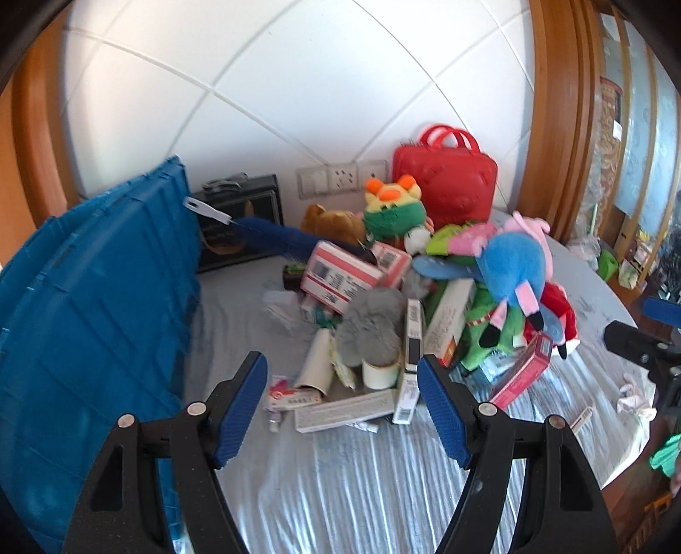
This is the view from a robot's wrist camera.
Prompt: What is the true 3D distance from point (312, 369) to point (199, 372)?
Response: 7.8 inches

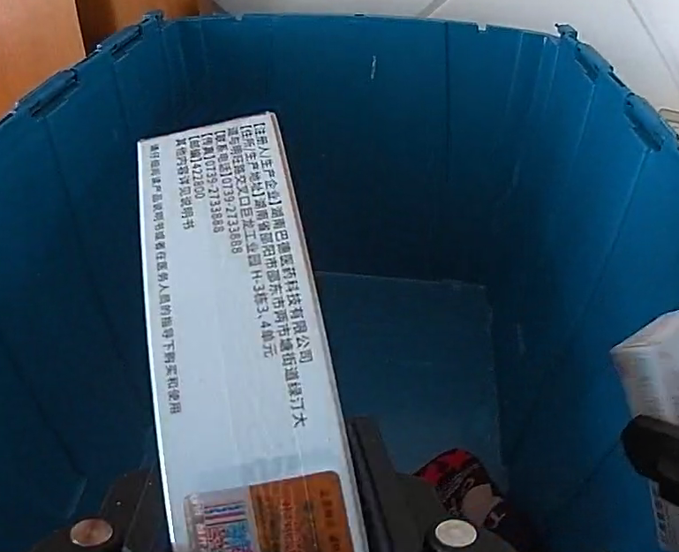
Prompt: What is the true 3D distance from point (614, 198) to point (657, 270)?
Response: 2.9 inches

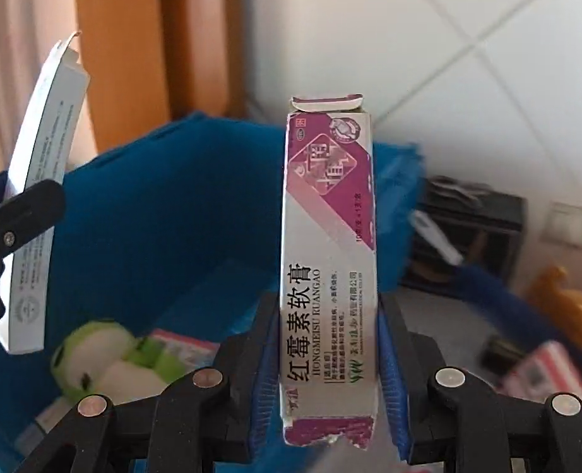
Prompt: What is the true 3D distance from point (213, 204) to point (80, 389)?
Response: 16.0 inches

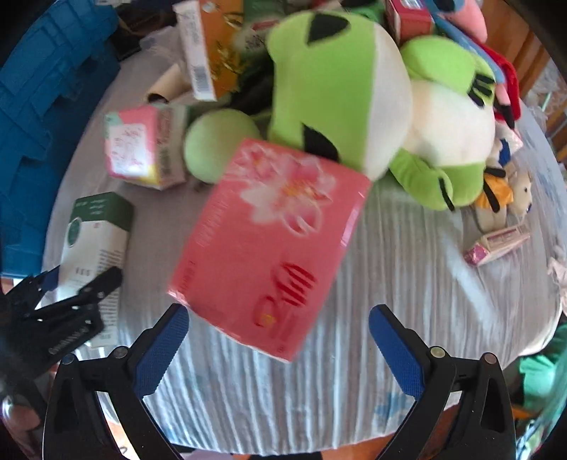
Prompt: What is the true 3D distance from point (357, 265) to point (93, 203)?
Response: 9.1 inches

